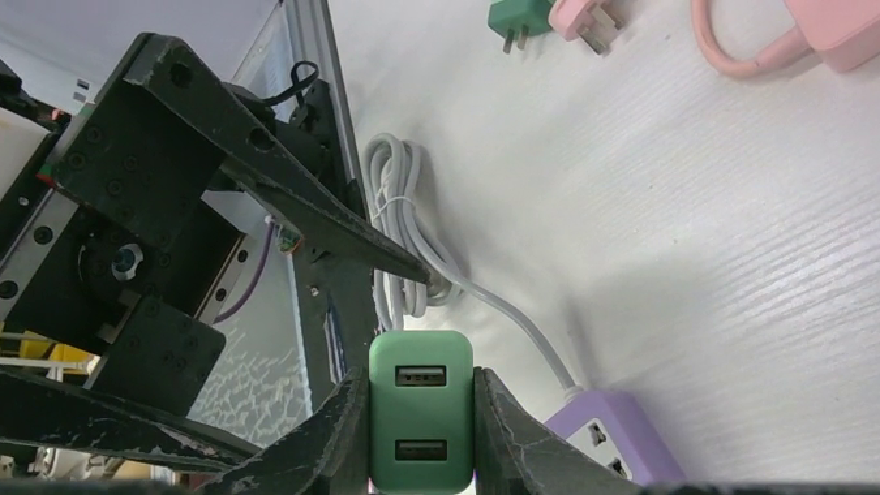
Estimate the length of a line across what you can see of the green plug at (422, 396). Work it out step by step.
True span ≈ 3.9 cm
Endpoints: (422, 331), (422, 494)
Apparent span = 494 - 331 = 163 px
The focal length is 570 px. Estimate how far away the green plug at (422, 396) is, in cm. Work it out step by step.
Depth = focal length · true span / apparent span = 570 · 3.9 / 163 = 13.6 cm
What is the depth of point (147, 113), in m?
0.189
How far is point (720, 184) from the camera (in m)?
0.273
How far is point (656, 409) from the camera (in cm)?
28.1
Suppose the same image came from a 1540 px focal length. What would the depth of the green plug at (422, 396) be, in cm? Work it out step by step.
Depth = focal length · true span / apparent span = 1540 · 3.9 / 163 = 36.8 cm
